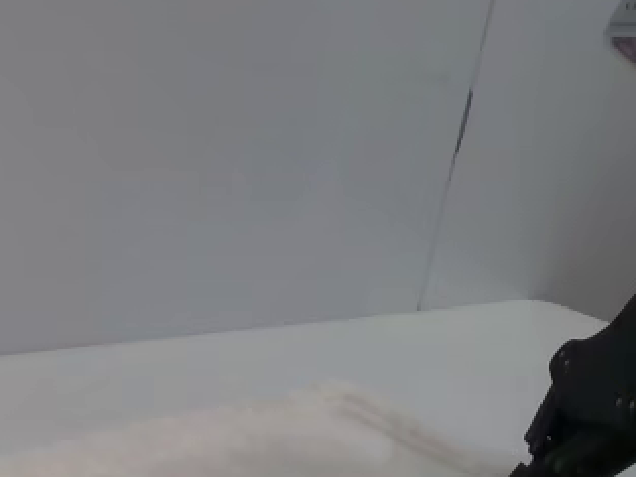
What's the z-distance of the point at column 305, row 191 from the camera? 778 mm
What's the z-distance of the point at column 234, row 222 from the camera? 740 mm
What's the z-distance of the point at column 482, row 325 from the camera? 901 mm
